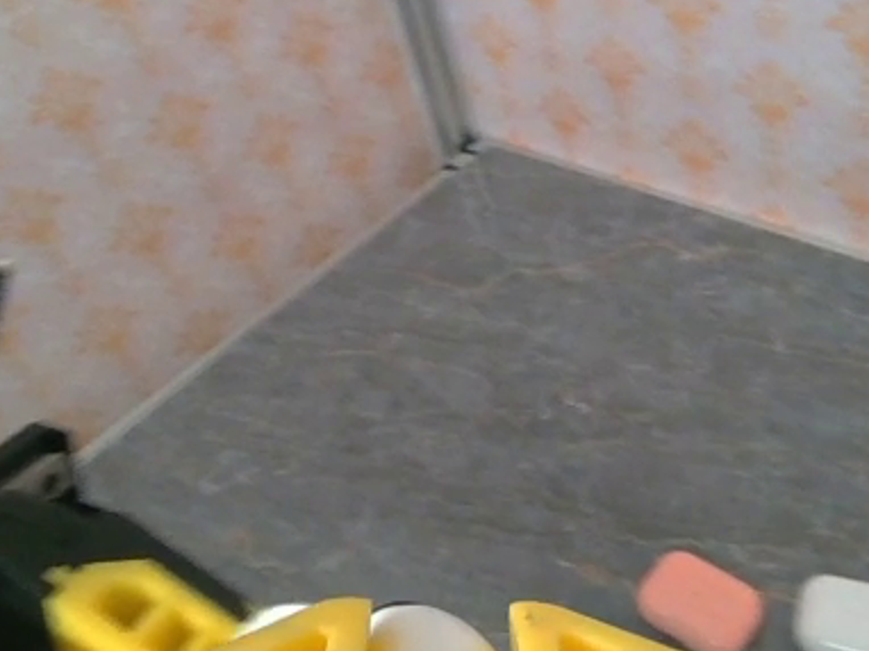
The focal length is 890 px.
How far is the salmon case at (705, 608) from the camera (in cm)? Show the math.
Real span ≈ 6.2 cm
Opposite edges: (644, 573), (755, 637)
Span in pixels = sqrt((755 - 644)^2 + (637 - 573)^2) = 128 px
Depth = focal length * real span / span in pixels = 890 * 6.2 / 128 = 43.1 cm
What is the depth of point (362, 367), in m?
0.690
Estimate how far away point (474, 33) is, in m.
0.847
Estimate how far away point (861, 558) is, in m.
0.470
